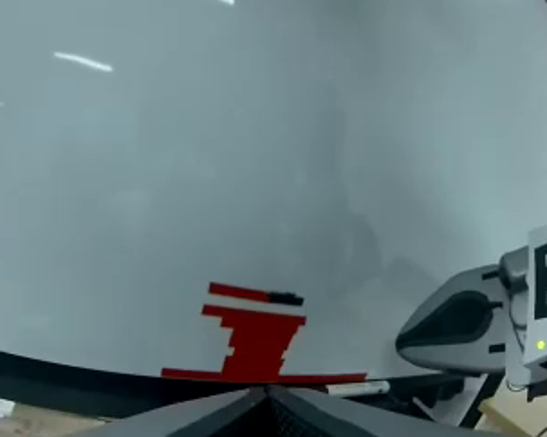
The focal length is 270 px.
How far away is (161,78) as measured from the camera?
0.19 meters

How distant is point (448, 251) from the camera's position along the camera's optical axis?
32.9 cm

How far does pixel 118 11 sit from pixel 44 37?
0.06 metres

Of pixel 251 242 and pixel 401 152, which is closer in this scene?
pixel 251 242

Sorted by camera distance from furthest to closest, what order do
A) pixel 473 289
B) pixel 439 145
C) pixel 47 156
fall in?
pixel 439 145 > pixel 473 289 > pixel 47 156

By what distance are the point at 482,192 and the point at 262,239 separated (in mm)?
331

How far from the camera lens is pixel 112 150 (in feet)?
0.60

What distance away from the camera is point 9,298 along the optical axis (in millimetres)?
163

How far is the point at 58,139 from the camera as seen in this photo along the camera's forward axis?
0.551 feet

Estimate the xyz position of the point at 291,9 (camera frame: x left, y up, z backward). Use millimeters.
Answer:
(-18, 186, -216)

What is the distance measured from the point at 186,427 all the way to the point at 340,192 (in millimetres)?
228

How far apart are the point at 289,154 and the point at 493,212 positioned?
1.145 ft

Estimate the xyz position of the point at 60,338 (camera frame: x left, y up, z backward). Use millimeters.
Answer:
(184, -100, -182)

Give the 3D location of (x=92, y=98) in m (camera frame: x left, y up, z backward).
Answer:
(0.131, 0.093, -0.173)

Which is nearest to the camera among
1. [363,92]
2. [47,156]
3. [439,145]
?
[47,156]

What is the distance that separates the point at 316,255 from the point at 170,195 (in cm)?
14.2

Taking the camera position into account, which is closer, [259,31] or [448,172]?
[259,31]

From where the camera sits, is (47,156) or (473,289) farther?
(473,289)

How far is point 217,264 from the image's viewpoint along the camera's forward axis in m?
0.22

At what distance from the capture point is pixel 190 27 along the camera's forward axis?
0.625ft

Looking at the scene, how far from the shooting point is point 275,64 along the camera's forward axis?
21.8 cm

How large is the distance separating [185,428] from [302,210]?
20.1 centimetres

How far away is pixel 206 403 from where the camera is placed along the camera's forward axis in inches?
3.22
